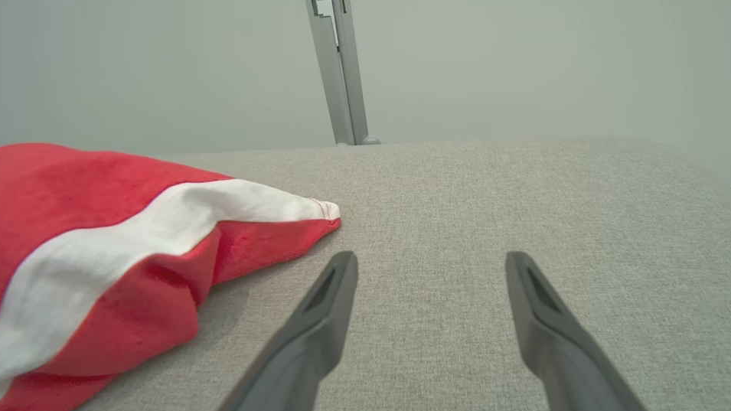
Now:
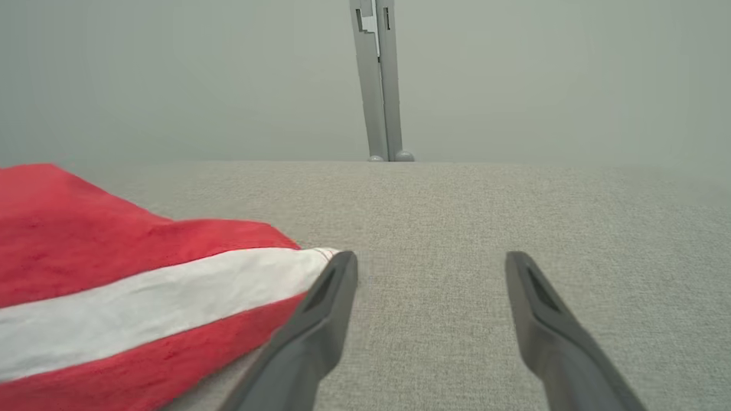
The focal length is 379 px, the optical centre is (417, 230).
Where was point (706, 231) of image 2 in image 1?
[658, 192]
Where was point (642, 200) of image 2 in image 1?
[598, 167]
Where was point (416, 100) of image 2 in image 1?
[379, 84]
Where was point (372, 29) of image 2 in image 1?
[328, 13]
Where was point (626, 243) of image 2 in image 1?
[581, 207]
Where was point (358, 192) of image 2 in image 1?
[318, 175]
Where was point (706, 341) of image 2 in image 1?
[655, 293]
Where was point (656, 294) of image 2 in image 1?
[608, 252]
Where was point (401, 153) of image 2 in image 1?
[367, 139]
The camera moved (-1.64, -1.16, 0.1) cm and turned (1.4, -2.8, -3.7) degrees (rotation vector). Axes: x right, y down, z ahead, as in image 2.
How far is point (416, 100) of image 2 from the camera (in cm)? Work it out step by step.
In image 1: (379, 84)
Lens distortion: small
Corrected for the turn = (379, 84) rotated by (-1.4, 2.8, 3.7) degrees = (407, 93)
Shift in x = 407 - 416 = -9 px, too small to triangulate
Depth ≈ 69.2 cm
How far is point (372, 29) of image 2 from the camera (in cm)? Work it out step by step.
In image 1: (328, 13)
Lens distortion: small
Corrected for the turn = (328, 13) rotated by (-1.4, 2.8, 3.7) degrees = (362, 22)
Shift in x = 362 - 372 = -10 px
Pixels from centre = 362 - 417 = -55 px
Depth = (focal length · move right - pixels from centre · move ahead) / shift = (379 · (-1.64) - (-55) · 0.1) / (-10) = (-621.56 - (-5.5)) / (-10) = -616.06 / (-10) = 61.6 cm
